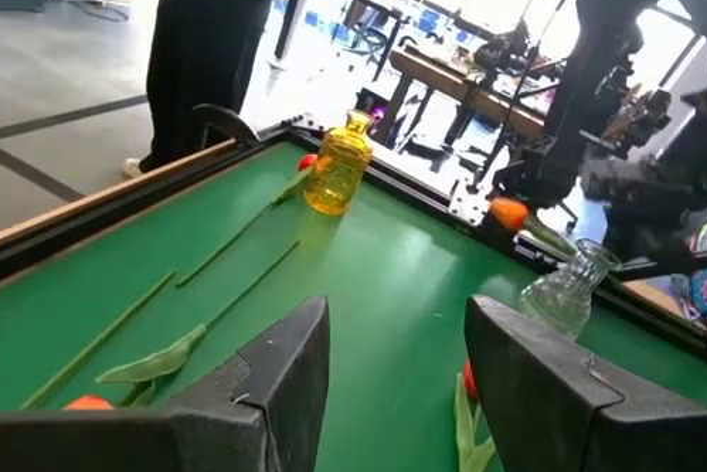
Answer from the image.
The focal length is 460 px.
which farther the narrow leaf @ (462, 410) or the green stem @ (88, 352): narrow leaf
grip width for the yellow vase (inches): 2.3
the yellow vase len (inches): 5.2
